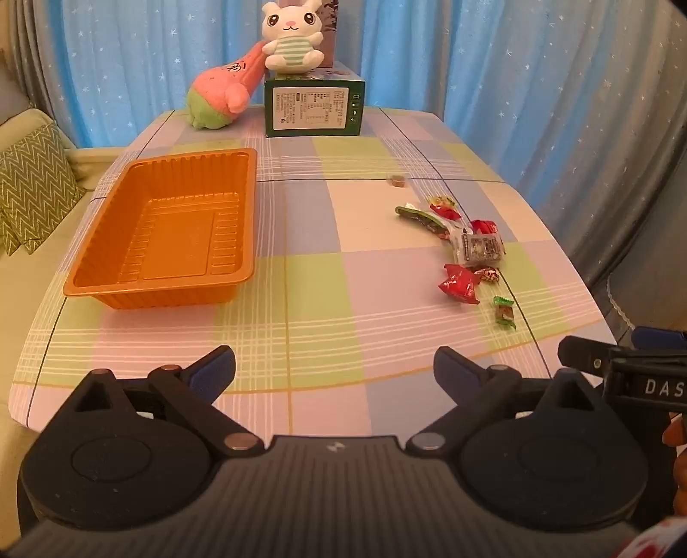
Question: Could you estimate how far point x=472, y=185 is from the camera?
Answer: About 56.9 cm.

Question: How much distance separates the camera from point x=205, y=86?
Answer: I'd estimate 58.1 cm.

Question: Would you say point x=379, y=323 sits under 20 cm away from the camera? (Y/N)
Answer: N.

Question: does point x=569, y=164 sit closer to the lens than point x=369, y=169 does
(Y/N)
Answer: N.

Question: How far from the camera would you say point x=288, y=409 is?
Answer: Its depth is about 27.0 cm.

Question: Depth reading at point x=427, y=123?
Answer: I'd say 78.6 cm.

